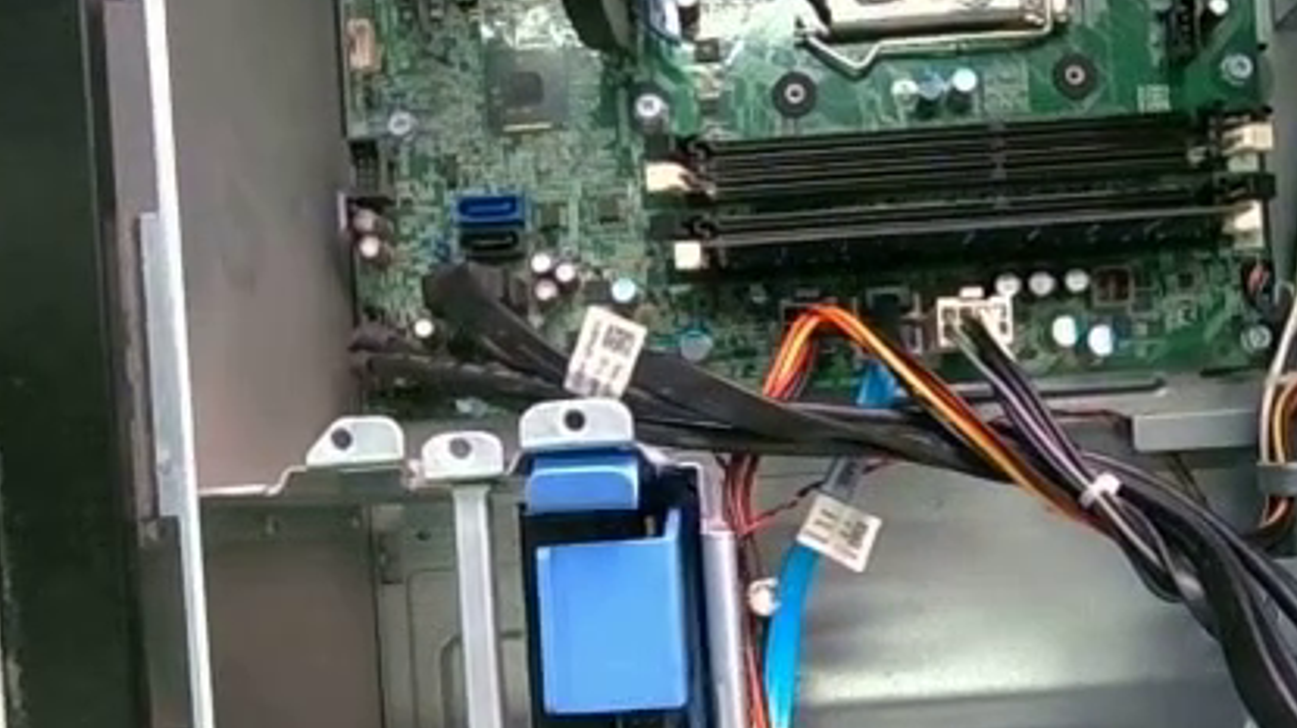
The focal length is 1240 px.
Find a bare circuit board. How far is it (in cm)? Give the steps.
Location: (904, 51)
Edges: (345, 64), (1261, 64)
Apparent size = 1261 − 345 = 916 px
Actual size ≈ 24.3 cm
Depth = focal length × actual size ÷ apparent size = 1240 × 24.3 ÷ 916 = 32.9 cm
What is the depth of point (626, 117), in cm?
32.9
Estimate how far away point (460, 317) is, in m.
0.281
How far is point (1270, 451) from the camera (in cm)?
31.4
